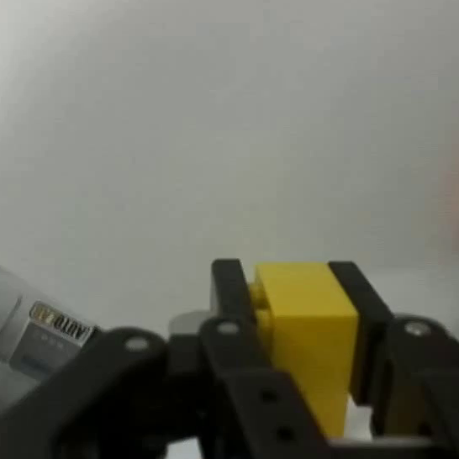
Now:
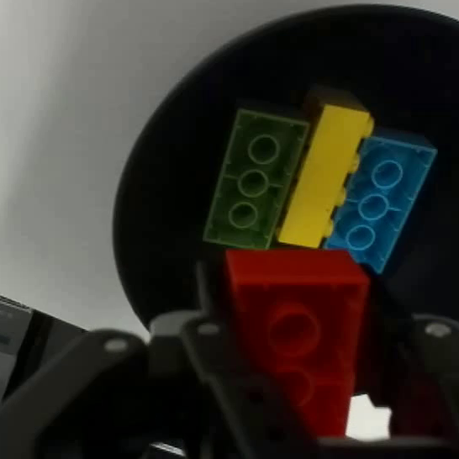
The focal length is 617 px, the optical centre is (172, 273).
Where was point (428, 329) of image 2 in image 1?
on the gripper
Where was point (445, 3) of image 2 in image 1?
out of view
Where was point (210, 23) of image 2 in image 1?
out of view
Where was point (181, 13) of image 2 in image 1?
out of view
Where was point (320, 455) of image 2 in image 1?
on the gripper
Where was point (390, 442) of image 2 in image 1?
on the gripper
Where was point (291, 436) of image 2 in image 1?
on the gripper
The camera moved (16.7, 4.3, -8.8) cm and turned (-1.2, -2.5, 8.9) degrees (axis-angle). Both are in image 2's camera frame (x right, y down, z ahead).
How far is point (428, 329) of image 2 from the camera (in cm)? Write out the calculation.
Same point in image 1: it moves with the camera, so can't triangulate
Depth by eye ~ 13.0 cm
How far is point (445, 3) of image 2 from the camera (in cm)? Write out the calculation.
Same point in image 1: out of view, so can't triangulate
Depth by eye ~ 25.6 cm
